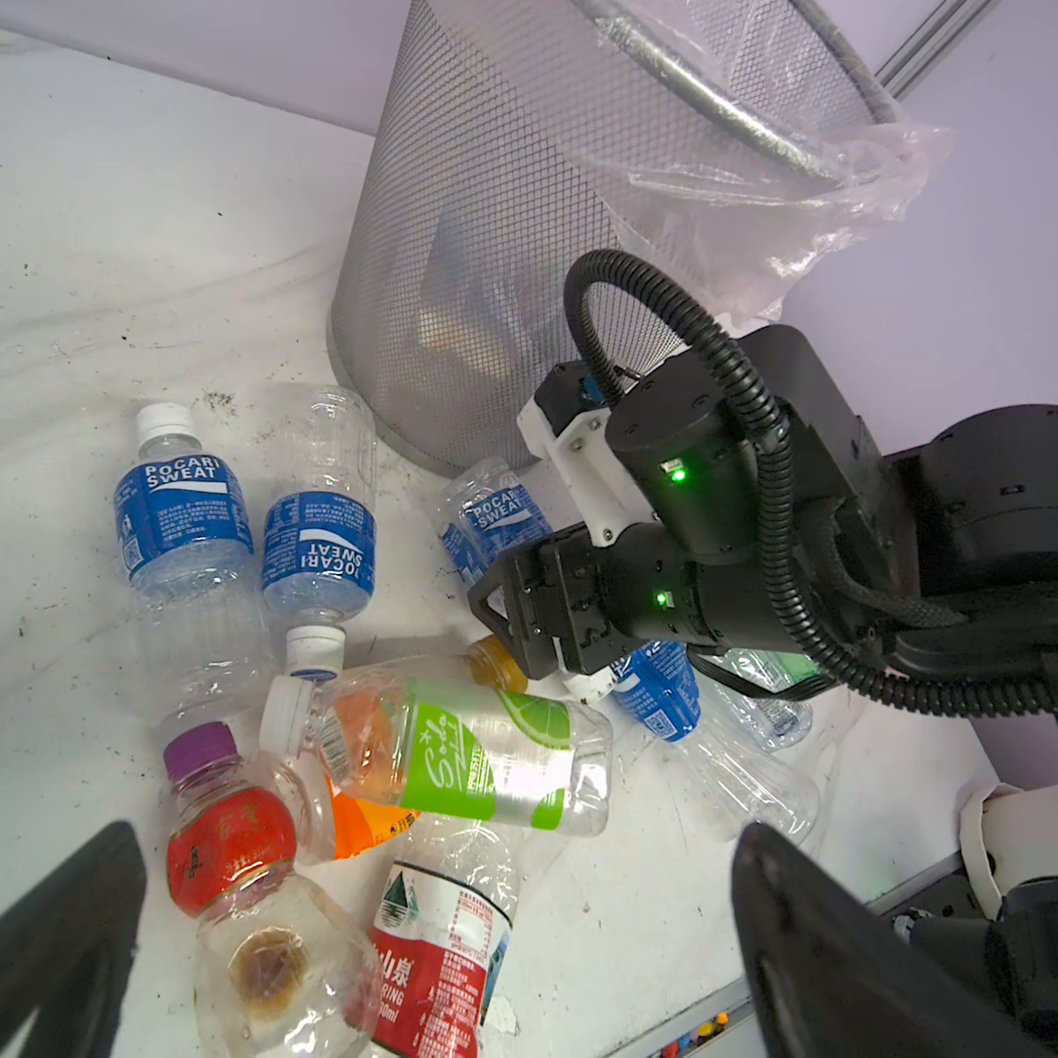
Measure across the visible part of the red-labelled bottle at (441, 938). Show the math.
Actual span: about 6.3 cm
Edges: (374, 923), (505, 954)
Span in the image = sqrt((505 - 374)^2 + (954 - 923)^2) = 135 px
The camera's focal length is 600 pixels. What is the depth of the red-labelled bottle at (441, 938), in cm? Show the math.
Distance = focal length * actual span / span in the image = 600 * 6.3 / 135 = 28.0 cm
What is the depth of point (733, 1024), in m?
0.370
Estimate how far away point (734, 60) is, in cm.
37.7
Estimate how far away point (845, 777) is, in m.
0.495
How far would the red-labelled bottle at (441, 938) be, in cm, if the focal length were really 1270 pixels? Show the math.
Distance = focal length * actual span / span in the image = 1270 * 6.3 / 135 = 59.3 cm
